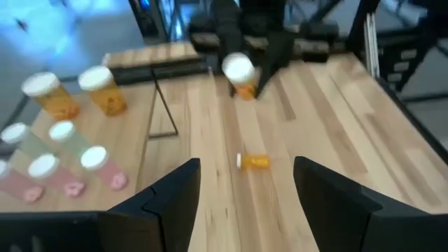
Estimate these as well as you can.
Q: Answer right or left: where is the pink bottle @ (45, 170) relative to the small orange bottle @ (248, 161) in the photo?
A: left
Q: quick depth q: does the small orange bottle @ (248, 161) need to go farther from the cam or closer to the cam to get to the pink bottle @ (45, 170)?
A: closer
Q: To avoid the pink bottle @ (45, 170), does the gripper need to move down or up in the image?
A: up
